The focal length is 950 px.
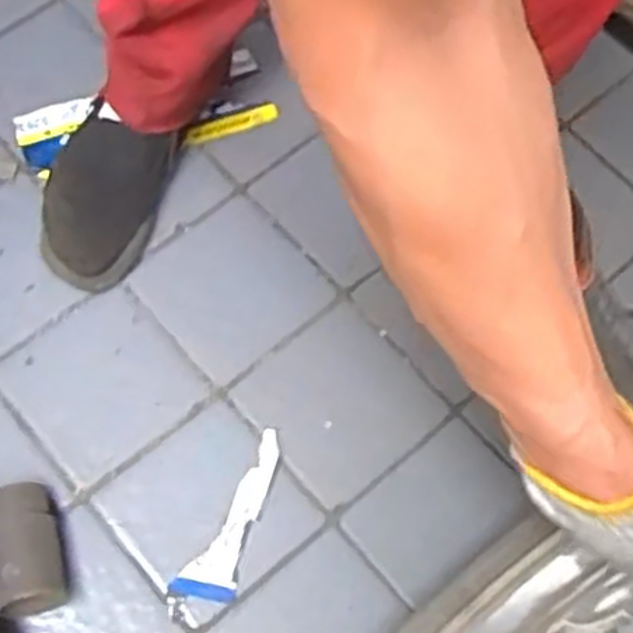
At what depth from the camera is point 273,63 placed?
1010 millimetres

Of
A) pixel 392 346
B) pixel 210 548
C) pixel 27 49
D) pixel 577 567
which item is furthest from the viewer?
pixel 27 49

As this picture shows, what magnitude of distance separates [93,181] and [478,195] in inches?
24.22

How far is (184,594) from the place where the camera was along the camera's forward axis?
784 millimetres

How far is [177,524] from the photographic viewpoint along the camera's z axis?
0.811 meters

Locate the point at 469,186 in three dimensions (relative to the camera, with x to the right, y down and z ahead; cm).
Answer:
(5.5, -4.6, 34.3)

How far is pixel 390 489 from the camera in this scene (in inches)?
32.93

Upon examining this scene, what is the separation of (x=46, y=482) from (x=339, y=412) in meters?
0.266

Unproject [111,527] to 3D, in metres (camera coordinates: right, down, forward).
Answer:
(-0.177, 0.182, 0.807)

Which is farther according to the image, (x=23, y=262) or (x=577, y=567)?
(x=23, y=262)

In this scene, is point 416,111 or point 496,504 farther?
point 496,504

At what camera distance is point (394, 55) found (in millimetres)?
320

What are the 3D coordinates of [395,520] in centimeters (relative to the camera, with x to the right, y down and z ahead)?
(6.9, 17.8, 82.6)

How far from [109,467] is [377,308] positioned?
0.288m

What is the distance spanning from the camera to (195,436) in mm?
847

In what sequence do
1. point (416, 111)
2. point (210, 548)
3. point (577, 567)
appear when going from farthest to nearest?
point (210, 548) > point (577, 567) > point (416, 111)

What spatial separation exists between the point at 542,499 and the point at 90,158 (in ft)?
1.868

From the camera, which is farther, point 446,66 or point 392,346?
point 392,346

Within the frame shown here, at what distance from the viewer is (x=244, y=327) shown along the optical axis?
2.941 ft

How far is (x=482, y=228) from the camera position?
350 mm

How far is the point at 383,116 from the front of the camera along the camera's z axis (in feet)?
1.069

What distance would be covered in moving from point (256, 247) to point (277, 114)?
15.3 centimetres

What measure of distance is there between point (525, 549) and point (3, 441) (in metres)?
0.455
